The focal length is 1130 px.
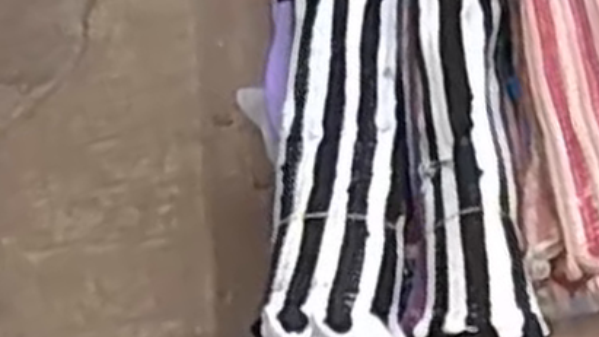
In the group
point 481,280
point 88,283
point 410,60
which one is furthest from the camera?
point 88,283

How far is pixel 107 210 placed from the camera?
1.452 m

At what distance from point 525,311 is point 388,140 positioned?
0.147 metres

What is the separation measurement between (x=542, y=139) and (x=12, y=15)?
1.083 m

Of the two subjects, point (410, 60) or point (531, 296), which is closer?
point (531, 296)

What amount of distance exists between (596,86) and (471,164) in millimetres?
89

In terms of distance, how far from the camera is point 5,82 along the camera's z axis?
155.3 centimetres

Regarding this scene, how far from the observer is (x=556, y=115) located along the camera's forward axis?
67.3 centimetres

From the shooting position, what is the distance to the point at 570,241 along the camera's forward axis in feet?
2.115

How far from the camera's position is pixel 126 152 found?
1493mm

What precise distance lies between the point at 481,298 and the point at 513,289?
22 millimetres

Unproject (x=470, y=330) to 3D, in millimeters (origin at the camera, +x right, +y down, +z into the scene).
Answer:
(98, 93, 646)

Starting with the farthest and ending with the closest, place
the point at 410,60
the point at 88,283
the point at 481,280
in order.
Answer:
the point at 88,283 > the point at 410,60 > the point at 481,280

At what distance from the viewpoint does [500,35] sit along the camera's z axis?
0.748 meters

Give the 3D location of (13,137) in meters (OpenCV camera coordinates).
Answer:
(-0.368, -0.041, 1.521)

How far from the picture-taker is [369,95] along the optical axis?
73.9 centimetres

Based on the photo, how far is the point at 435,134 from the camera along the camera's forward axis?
0.700 meters

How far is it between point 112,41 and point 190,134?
0.174 meters

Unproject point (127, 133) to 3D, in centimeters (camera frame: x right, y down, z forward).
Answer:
(-22.2, -4.6, 151.3)

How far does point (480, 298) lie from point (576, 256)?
60 millimetres

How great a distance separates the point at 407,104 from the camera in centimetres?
73.8

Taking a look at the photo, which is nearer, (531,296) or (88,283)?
(531,296)
